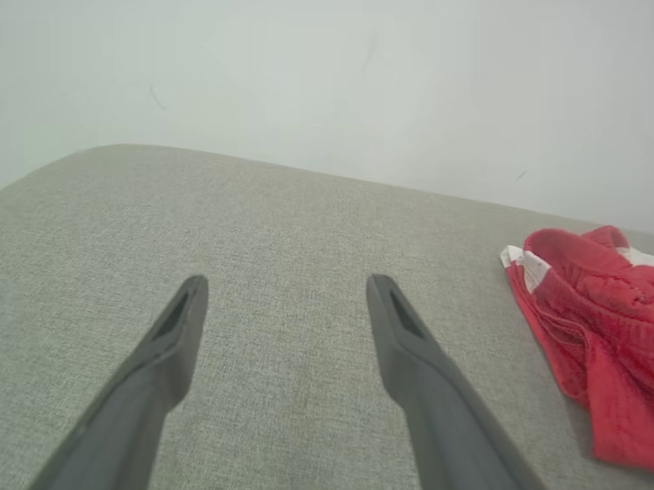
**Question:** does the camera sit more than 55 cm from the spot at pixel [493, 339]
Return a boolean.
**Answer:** False

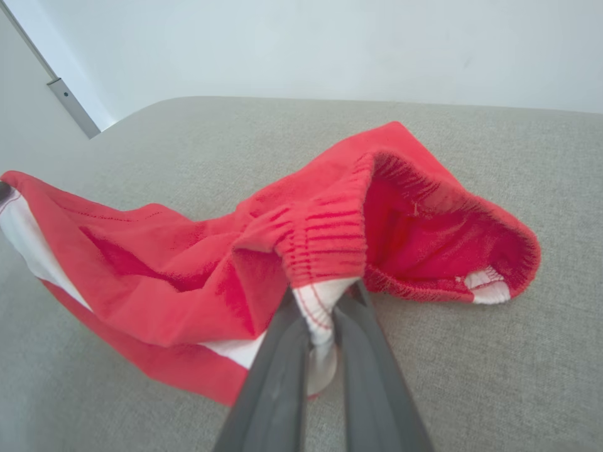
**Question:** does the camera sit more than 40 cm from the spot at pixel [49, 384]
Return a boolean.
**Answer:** False

